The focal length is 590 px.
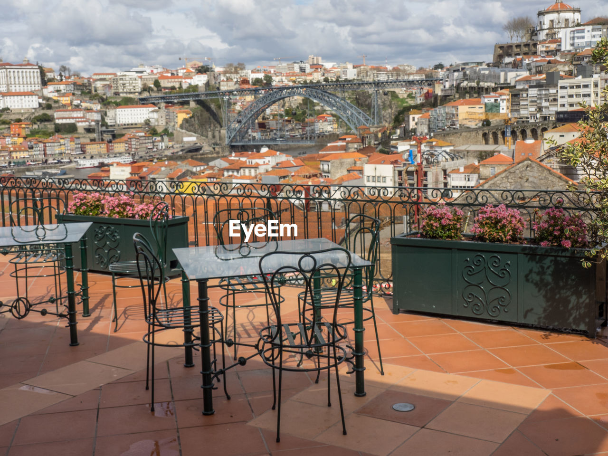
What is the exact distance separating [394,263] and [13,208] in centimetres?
676

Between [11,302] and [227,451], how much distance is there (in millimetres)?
2831

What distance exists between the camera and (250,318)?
3869mm

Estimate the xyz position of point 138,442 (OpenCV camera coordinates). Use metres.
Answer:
(-0.62, 0.81, 2.21)

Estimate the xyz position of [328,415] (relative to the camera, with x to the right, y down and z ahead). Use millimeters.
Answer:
(103, 780, 2438)

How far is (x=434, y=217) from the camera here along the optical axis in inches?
149

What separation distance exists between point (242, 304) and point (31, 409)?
1.83 meters

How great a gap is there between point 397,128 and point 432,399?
254 feet

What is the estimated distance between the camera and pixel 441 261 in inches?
146

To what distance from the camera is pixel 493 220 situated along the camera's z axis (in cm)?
362

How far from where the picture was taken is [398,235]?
3.92 m

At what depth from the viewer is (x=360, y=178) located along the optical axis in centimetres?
4516

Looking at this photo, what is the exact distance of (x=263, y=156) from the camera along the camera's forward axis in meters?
59.4

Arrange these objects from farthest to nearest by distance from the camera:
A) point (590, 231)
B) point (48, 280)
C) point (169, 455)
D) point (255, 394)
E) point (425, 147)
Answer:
point (425, 147), point (48, 280), point (590, 231), point (255, 394), point (169, 455)

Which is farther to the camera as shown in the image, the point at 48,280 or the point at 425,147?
the point at 425,147

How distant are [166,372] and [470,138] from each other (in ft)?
193

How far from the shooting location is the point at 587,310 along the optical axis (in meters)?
3.32

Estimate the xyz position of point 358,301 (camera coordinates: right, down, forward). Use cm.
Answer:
(24, 32, 257)

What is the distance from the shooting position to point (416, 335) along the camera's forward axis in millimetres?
3504

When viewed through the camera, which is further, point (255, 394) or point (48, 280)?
point (48, 280)

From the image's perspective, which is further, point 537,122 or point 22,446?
point 537,122

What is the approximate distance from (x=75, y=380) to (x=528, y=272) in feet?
8.36

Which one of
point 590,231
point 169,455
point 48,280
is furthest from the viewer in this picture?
point 48,280
